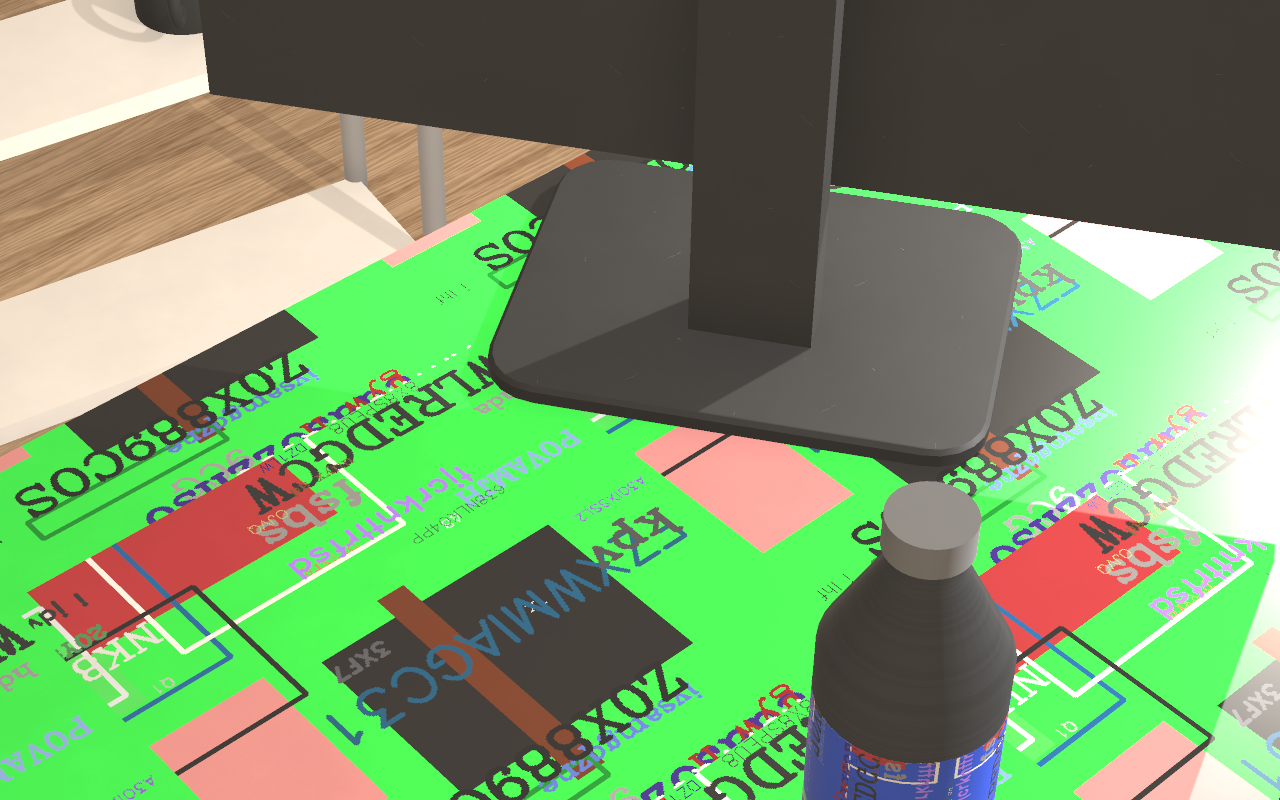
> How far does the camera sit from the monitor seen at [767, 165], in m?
1.073
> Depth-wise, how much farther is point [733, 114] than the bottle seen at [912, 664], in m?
0.257
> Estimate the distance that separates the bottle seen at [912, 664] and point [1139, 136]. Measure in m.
0.337
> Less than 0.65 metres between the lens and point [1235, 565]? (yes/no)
no
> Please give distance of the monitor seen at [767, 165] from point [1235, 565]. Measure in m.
0.251
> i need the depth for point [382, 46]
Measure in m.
1.110
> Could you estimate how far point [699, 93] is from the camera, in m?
1.057
